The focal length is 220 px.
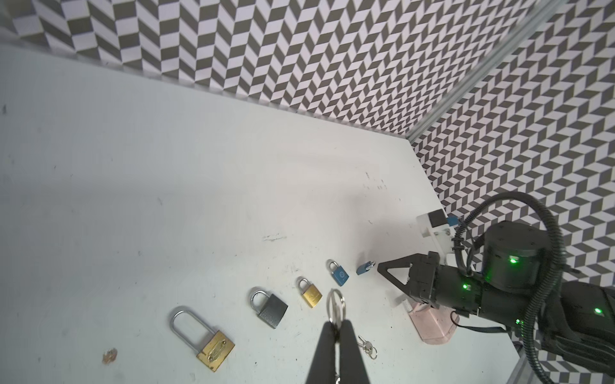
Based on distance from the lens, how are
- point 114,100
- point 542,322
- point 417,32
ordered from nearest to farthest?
point 542,322 → point 114,100 → point 417,32

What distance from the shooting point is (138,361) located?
212mm

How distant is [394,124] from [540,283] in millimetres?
623

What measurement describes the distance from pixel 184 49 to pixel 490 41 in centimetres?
72.2

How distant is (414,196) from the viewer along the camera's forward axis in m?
0.644

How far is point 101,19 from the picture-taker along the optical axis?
0.998ft

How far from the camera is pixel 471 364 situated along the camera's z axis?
466 mm

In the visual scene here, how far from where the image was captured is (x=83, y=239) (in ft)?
0.750

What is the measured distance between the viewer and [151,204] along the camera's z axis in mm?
275

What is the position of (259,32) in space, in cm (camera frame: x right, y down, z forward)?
(-12.8, -29.6, 37.9)

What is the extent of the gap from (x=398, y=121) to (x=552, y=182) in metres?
0.443

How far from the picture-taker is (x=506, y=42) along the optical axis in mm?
585

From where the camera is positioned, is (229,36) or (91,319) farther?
(229,36)

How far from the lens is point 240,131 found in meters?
0.402

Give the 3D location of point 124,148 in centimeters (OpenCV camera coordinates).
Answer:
(-27.7, -7.9, 28.7)

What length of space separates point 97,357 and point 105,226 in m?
0.124

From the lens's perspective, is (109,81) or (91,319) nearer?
(91,319)

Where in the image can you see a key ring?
(335,304)
